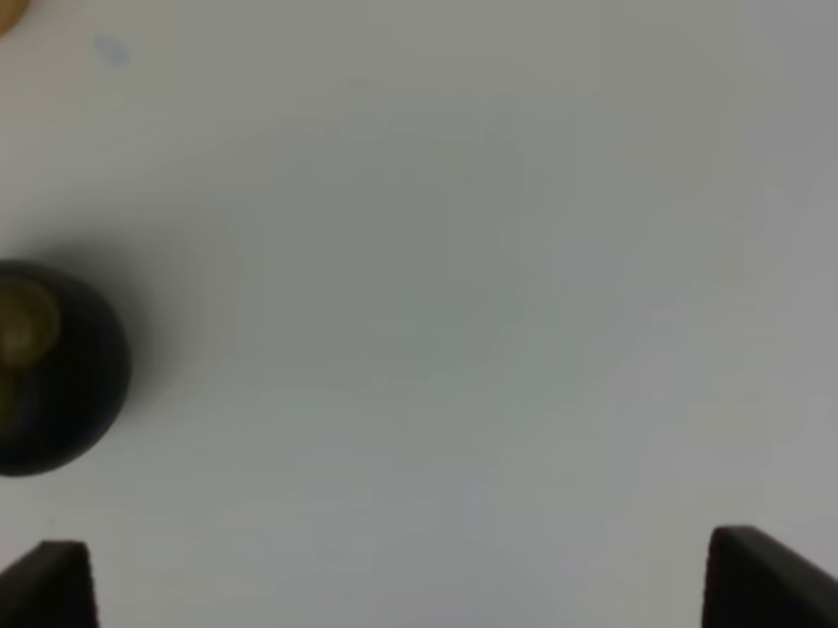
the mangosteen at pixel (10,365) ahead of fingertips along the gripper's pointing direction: 12.0 centimetres.
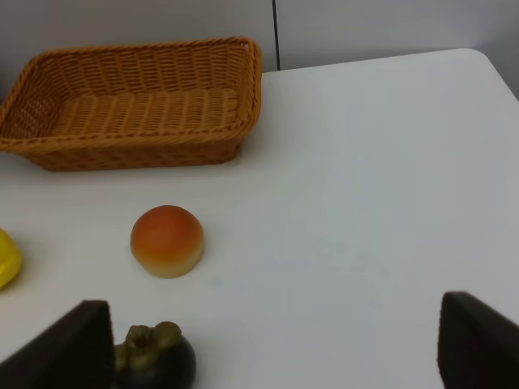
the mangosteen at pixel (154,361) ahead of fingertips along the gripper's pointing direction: 17.5 centimetres.
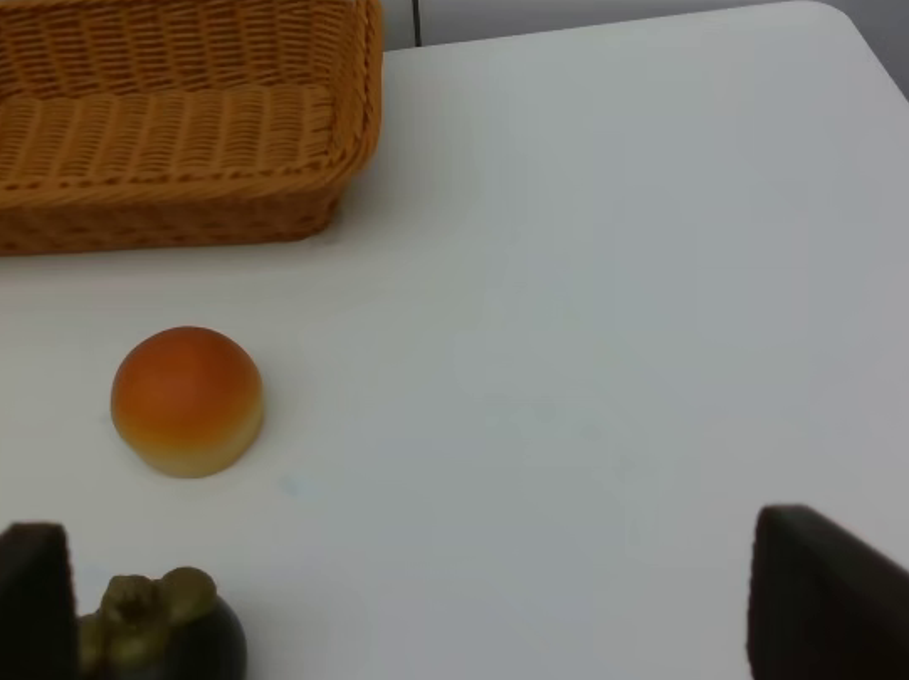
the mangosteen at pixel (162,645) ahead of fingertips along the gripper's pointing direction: 17.6 centimetres.
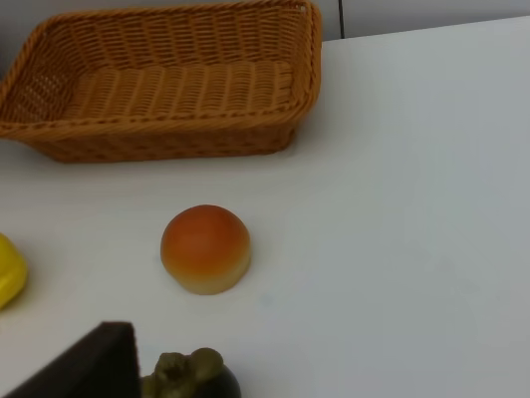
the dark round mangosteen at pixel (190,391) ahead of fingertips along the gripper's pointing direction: 17.7 centimetres.
